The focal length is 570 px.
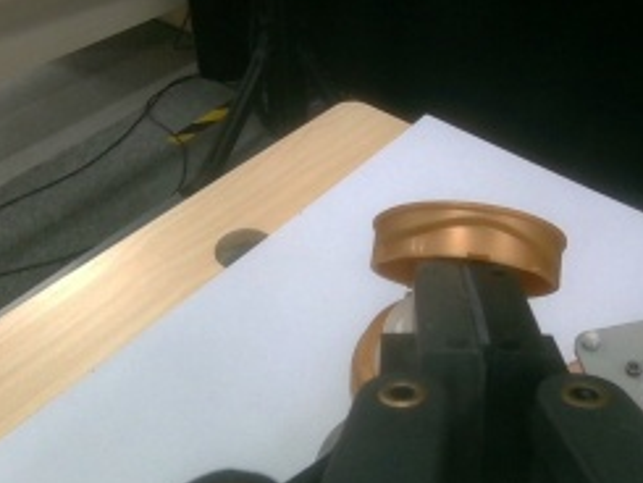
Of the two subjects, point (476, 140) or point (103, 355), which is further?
point (476, 140)

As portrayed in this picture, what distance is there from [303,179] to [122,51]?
1.747 m

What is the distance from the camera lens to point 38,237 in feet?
4.793

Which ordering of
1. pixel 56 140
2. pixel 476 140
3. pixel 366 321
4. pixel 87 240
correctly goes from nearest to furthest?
pixel 366 321
pixel 476 140
pixel 87 240
pixel 56 140

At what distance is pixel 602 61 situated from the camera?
86.1 centimetres

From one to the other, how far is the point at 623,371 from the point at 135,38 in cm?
225.3

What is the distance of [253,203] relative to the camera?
53.9cm

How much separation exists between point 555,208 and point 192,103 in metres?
1.549

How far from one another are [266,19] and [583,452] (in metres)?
1.496

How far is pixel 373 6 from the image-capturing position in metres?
1.194

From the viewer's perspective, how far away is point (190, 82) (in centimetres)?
196.1

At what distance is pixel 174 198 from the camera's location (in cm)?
156.7

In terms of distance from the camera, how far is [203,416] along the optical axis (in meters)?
0.364

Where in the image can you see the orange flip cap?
[471, 245]

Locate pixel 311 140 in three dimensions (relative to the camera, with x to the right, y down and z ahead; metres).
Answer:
(-0.008, -0.105, 0.611)

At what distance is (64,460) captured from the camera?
1.135 ft

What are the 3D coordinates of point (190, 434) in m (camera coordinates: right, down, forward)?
(-0.078, 0.118, 0.356)

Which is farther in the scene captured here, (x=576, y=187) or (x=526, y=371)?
(x=576, y=187)
